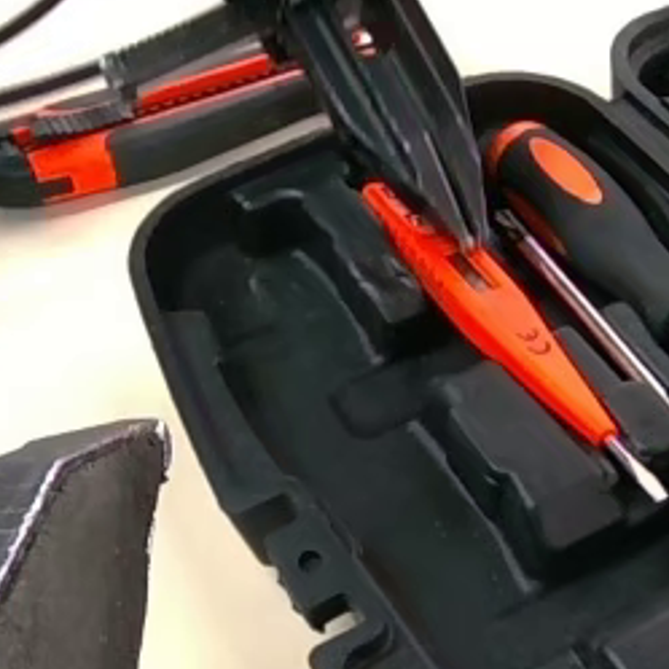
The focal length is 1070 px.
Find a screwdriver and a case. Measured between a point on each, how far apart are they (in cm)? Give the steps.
Screwdriver: pixel (573, 202), depth ≈ 27.4 cm
Case: pixel (511, 605), depth ≈ 22.2 cm
Difference across the image ≈ 9.6 cm
Depth difference = 27.4 - 22.2 = 5.2 cm
Distance = √(difference across the image² + depth difference²) = √(9.6² + 5.2²) = 10.9 cm
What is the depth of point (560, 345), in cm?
25.2
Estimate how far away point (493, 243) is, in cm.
27.4
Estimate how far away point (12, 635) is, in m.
0.07
